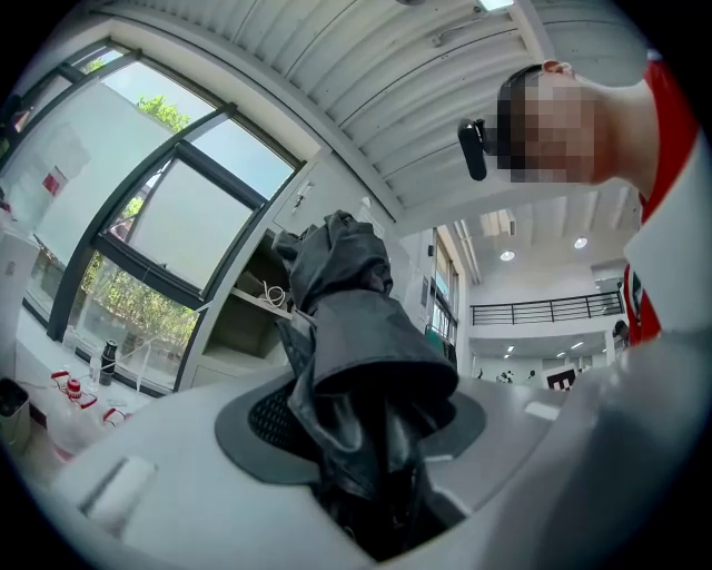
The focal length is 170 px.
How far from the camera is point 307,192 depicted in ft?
2.011

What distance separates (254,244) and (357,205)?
1.860ft

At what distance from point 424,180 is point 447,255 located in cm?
443.1

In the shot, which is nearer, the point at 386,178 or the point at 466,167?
the point at 466,167

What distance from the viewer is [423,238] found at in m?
2.727

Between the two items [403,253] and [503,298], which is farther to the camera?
[503,298]

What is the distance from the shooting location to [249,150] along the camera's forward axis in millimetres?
1119

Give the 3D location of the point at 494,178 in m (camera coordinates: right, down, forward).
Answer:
(1.447, -1.101, 1.290)

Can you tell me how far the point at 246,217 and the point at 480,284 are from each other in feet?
24.677

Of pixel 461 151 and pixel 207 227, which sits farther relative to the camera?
pixel 461 151

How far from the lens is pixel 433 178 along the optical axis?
62.71 inches

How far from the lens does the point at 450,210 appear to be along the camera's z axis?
1643mm

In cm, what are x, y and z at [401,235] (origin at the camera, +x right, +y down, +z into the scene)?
(59.4, -63.9, 213.7)

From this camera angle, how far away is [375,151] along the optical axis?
150.7 centimetres

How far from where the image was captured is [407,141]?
132.4 cm

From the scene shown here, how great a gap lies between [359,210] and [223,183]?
1057 mm

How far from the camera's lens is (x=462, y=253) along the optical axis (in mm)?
5337
